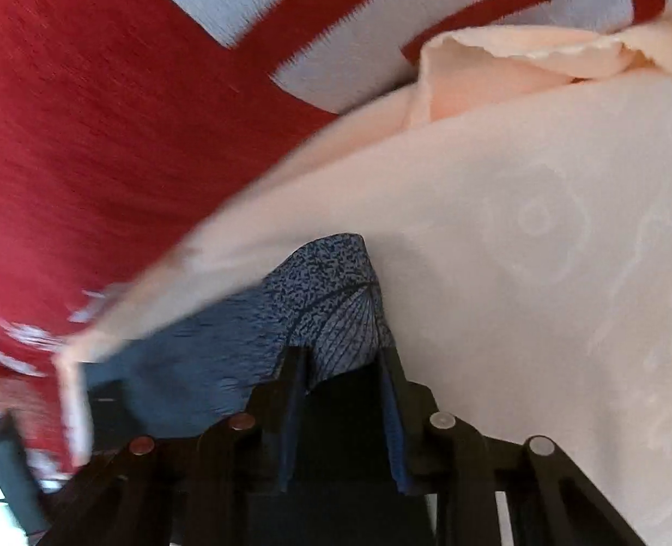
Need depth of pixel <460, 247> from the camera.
~12.5 cm
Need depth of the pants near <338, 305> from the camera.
~13.5 cm
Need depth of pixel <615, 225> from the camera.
~9.0 cm
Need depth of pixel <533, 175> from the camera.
~10.7 cm
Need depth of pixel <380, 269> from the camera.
~14.7 cm
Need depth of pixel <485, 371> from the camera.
~11.7 cm
